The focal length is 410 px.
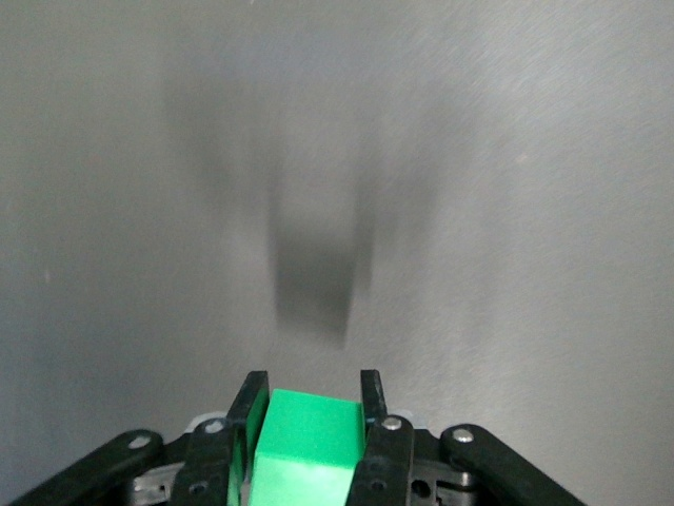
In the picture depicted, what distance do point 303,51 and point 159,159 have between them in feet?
0.291

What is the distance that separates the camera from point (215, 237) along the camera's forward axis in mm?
209

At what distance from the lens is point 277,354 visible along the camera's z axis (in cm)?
21.9

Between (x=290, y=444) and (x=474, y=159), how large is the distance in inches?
5.36

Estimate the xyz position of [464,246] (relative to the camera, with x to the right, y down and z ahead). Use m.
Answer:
(0.058, -0.005, 0.189)

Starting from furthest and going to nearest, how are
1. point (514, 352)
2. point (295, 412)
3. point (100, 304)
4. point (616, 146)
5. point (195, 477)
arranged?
point (100, 304) → point (514, 352) → point (616, 146) → point (295, 412) → point (195, 477)

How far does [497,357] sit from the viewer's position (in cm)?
19.9

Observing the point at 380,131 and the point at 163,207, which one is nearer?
the point at 380,131

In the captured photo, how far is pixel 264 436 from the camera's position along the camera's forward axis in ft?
0.412

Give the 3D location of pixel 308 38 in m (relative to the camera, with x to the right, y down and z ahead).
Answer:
(-0.014, -0.096, 0.178)

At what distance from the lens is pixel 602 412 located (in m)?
0.197

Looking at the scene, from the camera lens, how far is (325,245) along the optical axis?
0.200 m

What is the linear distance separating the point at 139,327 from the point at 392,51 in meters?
0.195

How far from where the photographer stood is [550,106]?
169mm

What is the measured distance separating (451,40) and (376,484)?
0.545ft

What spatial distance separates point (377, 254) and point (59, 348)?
20.0 centimetres

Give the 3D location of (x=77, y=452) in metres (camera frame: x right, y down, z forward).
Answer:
(-0.170, 0.126, 0.261)

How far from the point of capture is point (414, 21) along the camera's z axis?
0.170 m

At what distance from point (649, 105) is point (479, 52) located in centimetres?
7.1

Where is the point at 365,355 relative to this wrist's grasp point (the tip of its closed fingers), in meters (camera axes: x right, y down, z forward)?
(0.024, -0.012, 0.046)

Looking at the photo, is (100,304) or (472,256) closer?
(472,256)

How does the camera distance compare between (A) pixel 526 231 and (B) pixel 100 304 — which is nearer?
(A) pixel 526 231

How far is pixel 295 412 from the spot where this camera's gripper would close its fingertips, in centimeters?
2.7

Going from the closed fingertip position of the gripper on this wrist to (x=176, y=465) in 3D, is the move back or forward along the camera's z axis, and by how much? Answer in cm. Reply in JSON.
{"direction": "back", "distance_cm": 5.6}

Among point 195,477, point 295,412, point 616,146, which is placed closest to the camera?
point 195,477

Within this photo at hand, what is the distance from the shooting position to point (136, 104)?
199mm

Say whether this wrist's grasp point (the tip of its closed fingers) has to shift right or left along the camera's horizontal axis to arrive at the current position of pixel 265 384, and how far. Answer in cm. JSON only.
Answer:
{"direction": "left", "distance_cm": 1.9}
